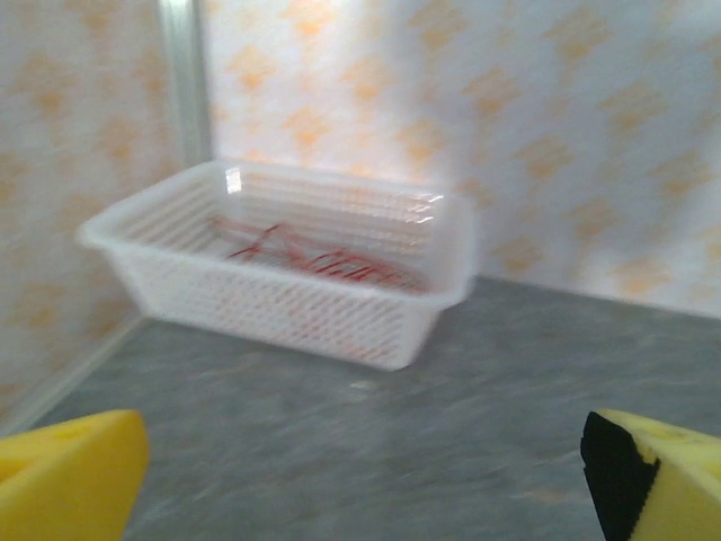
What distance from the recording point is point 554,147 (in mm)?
492

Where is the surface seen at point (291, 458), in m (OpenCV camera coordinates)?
(-0.047, 0.136, 0.322)

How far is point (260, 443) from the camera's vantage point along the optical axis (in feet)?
1.091

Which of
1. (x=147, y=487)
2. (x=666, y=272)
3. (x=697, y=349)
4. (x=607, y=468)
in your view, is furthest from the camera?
(x=666, y=272)

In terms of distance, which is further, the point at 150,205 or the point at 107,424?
the point at 150,205

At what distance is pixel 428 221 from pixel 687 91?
0.290 m

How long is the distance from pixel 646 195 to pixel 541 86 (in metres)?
0.171

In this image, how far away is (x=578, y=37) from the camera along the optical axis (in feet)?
1.445

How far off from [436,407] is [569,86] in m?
0.358

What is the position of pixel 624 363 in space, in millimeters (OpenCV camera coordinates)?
(271, 92, 442)

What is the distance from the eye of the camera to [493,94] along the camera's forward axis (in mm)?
484

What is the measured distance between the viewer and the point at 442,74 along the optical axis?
48.8cm

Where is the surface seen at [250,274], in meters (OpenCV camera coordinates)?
(-0.081, 0.002, 0.346)

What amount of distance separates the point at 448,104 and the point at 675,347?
0.361 metres

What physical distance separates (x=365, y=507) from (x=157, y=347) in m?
0.246

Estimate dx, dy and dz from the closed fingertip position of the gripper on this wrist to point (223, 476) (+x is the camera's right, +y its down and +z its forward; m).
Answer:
(-0.093, 0.108, 0.213)

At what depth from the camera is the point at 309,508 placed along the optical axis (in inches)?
11.42

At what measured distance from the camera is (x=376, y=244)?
22.53 inches

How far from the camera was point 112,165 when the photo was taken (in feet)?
1.533

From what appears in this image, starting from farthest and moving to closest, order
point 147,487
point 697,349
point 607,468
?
1. point 697,349
2. point 147,487
3. point 607,468

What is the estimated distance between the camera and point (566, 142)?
487 mm

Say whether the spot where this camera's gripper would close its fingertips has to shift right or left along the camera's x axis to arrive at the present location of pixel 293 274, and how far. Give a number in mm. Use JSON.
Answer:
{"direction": "left", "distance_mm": 49}

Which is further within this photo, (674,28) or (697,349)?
(697,349)

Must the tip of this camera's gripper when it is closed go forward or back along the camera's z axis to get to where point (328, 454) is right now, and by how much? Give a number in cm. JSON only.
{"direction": "forward", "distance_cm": 23.4}

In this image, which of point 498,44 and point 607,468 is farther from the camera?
point 498,44

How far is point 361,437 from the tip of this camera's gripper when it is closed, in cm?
26.6

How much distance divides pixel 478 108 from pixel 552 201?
0.139 metres
